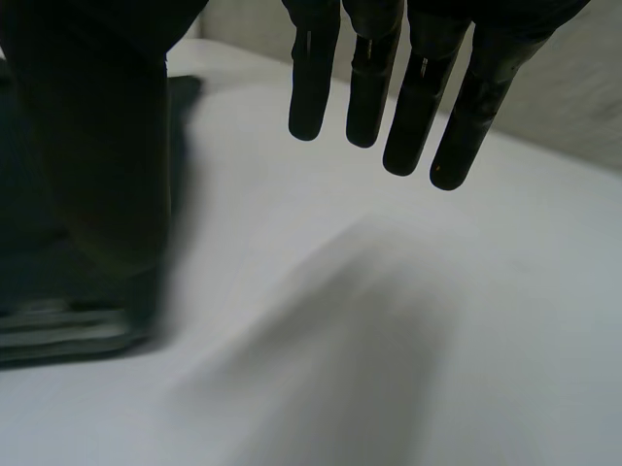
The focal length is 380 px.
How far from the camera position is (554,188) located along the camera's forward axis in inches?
17.00

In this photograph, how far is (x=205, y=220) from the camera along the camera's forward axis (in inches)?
12.11

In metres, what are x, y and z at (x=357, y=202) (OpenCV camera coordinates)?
(0.046, -0.025, 0.355)

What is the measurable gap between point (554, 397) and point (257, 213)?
0.241m

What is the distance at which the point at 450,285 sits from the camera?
286 millimetres

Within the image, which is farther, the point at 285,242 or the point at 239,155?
the point at 239,155

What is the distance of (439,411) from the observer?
0.679 feet

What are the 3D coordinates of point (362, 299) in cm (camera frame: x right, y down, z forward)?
(3.7, 4.8, 26.4)

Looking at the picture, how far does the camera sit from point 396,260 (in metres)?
0.300

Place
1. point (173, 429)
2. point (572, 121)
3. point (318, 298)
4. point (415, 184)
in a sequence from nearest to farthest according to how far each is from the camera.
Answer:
point (173, 429) → point (318, 298) → point (415, 184) → point (572, 121)

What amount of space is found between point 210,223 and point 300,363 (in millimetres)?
140

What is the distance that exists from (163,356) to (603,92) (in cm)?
59.1

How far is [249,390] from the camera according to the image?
7.96 inches

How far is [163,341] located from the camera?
0.218m

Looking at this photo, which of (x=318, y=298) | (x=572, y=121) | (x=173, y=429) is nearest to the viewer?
(x=173, y=429)

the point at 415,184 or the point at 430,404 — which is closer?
the point at 430,404

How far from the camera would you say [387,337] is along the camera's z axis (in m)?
0.241

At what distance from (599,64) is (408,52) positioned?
10.04 inches

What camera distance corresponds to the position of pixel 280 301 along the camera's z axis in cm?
25.3

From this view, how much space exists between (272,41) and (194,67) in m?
0.191

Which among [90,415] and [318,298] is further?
[318,298]

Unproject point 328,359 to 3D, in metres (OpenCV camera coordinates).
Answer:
(0.012, 0.076, 0.223)

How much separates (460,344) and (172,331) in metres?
0.179
